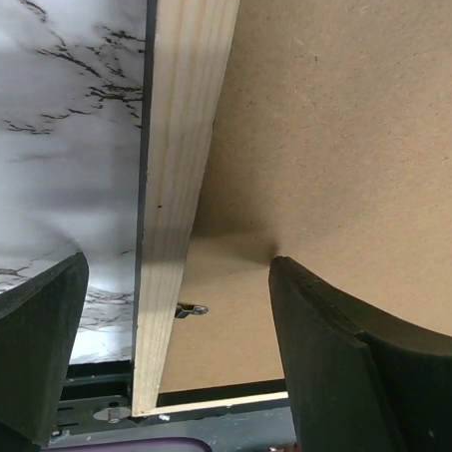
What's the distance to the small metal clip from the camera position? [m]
0.180 m

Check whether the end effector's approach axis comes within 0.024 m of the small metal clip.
No

